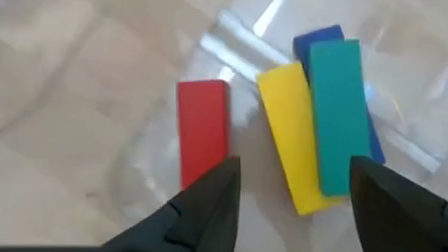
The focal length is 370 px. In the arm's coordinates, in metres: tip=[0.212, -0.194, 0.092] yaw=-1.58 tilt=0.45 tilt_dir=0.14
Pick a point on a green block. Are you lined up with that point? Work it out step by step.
Green block: at (335, 60)
Where the gripper would land: (294, 157)
Error right in the image ~ 0.021 m
Error up in the image ~ 0.047 m
Image right, in the arm's axes = (cos(yaw), sin(yaw)) = (cos(-1.58), sin(-1.58)) = (-0.009, -1.000)
Image up, in the arm's axes = (-sin(yaw), cos(yaw)) = (1.000, -0.009)
Move = error right * image right + error up * image up = 0.021 * (-0.009, -1.000) + 0.047 * (1.000, -0.009) = (0.047, -0.021) m
Goal = tip + move = (0.212, -0.194) + (0.047, -0.021) = (0.259, -0.215) m
Distance to move = sqrt(0.047**2 + (-0.021)**2) = 0.051 m
Lined up (within 0.02 m)? 0.051 >= 0.02, so no
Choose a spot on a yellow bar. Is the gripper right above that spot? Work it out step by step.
Yellow bar: at (282, 82)
Where the gripper would land: (294, 157)
Error right in the image ~ -0.005 m
Error up in the image ~ 0.038 m
Image right, in the arm's axes = (cos(yaw), sin(yaw)) = (cos(-1.58), sin(-1.58)) = (-0.009, -1.000)
Image up, in the arm's axes = (-sin(yaw), cos(yaw)) = (1.000, -0.009)
Move = error right * image right + error up * image up = -0.005 * (-0.009, -1.000) + 0.038 * (1.000, -0.009) = (0.038, 0.005) m
Goal = tip + move = (0.212, -0.194) + (0.038, 0.005) = (0.250, -0.189) m
Distance to move = sqrt(0.038**2 + 0.005**2) = 0.038 m
Lined up (within 0.02 m)? 0.038 >= 0.02, so no
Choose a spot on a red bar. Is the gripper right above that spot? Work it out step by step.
Red bar: at (204, 119)
Where the gripper would land: (294, 157)
Error right in the image ~ -0.045 m
Error up in the image ~ 0.019 m
Image right, in the arm's axes = (cos(yaw), sin(yaw)) = (cos(-1.58), sin(-1.58)) = (-0.009, -1.000)
Image up, in the arm's axes = (-sin(yaw), cos(yaw)) = (1.000, -0.009)
Move = error right * image right + error up * image up = -0.045 * (-0.009, -1.000) + 0.019 * (1.000, -0.009) = (0.019, 0.045) m
Goal = tip + move = (0.212, -0.194) + (0.019, 0.045) = (0.231, -0.149) m
Distance to move = sqrt(0.019**2 + 0.045**2) = 0.049 m
Lined up (within 0.02 m)? 0.049 >= 0.02, so no
